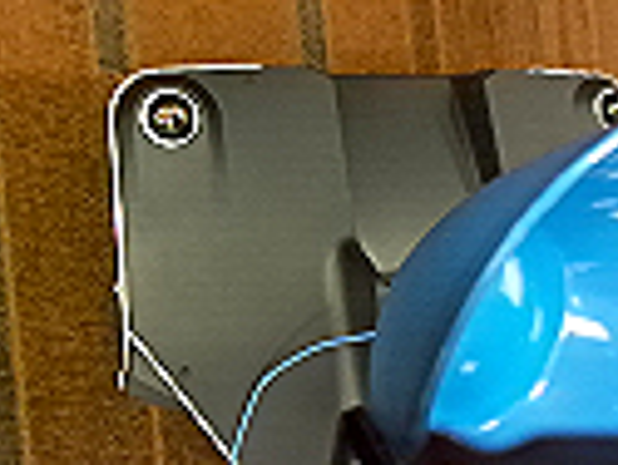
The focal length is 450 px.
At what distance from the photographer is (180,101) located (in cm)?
42.4

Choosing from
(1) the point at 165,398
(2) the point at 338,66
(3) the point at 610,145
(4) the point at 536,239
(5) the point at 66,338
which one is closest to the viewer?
(3) the point at 610,145

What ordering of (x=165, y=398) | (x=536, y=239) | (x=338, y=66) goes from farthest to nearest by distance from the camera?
(x=338, y=66) > (x=165, y=398) > (x=536, y=239)

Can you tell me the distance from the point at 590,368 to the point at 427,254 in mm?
102

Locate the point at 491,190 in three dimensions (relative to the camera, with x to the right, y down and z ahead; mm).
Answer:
(50, -11, 124)

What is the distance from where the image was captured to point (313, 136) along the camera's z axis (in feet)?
1.501

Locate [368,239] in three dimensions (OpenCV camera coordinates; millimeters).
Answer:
(63, 8, 480)

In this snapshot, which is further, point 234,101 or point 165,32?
point 165,32

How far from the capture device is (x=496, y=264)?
0.322 ft

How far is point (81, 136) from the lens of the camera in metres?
0.651

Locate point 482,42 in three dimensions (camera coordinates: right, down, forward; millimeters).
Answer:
(339, -374, 894)

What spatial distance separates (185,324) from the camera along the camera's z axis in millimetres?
396

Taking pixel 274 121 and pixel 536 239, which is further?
pixel 274 121

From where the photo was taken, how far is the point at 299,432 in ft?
1.302

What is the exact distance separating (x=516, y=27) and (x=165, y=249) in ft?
2.850

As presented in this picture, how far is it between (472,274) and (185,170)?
361 millimetres

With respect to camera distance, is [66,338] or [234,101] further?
[66,338]

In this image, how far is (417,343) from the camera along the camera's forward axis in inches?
4.53

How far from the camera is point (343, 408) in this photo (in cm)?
40.7

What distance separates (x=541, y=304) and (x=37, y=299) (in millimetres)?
662

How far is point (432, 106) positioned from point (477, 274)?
0.503m

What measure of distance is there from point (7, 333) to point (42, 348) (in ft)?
0.165

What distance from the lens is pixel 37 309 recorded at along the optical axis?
0.628 meters
